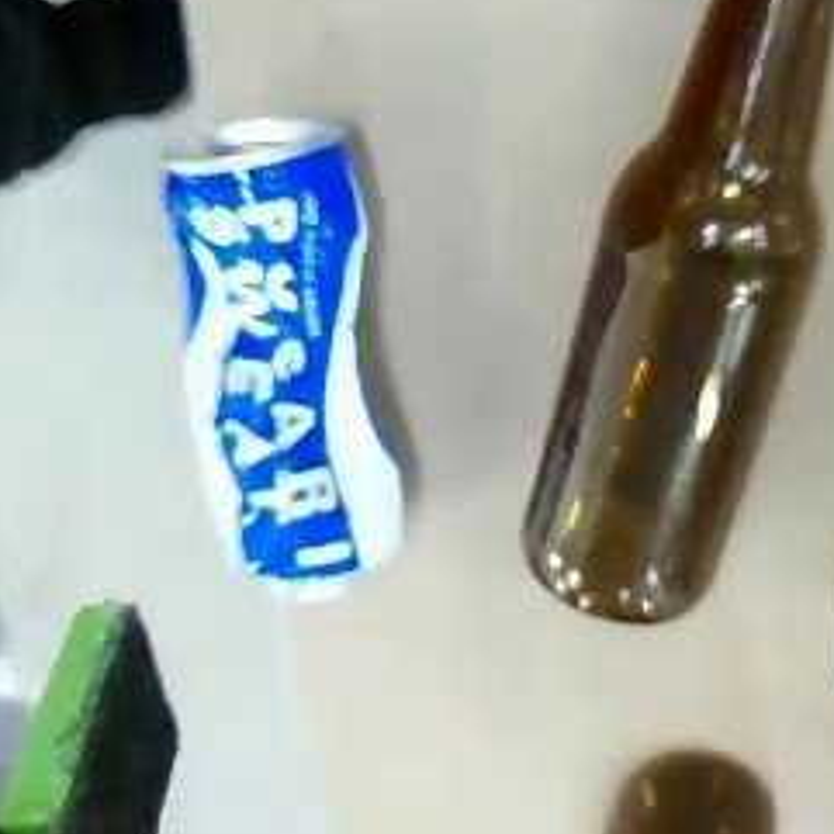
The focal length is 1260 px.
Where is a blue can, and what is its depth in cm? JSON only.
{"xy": [271, 351], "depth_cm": 33.7}
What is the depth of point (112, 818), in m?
0.114
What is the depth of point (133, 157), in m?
1.443
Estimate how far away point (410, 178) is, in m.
0.355
